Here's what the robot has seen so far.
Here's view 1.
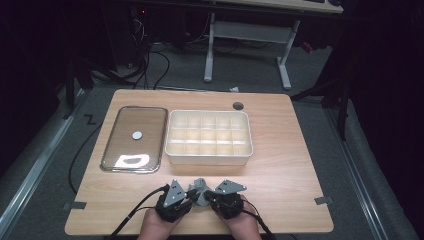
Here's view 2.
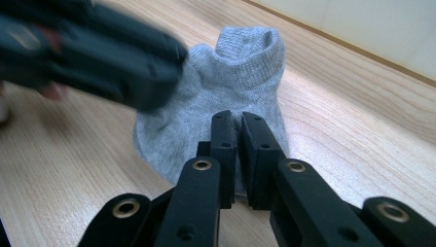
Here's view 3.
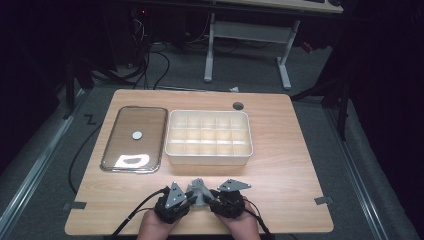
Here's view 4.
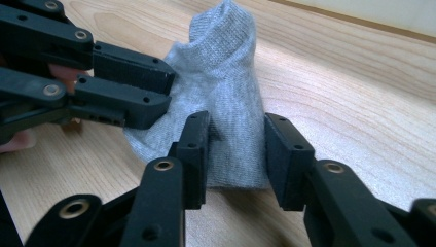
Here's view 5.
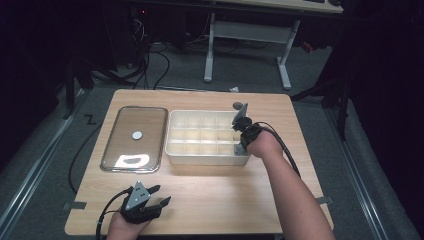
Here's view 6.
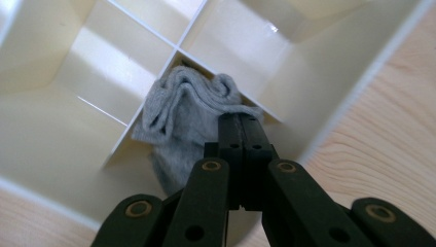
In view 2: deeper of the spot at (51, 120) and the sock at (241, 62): the spot at (51, 120)
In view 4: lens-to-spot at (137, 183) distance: 12cm
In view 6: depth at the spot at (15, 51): 10cm
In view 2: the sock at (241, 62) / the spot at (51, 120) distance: 13cm
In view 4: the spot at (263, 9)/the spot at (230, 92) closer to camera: the spot at (230, 92)
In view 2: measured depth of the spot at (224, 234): 10cm
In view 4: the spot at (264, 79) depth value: 14cm
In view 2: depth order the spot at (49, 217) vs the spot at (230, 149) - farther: the spot at (49, 217)
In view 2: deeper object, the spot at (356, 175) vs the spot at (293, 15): the spot at (293, 15)
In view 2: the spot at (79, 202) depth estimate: 12cm
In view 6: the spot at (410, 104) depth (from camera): 16cm
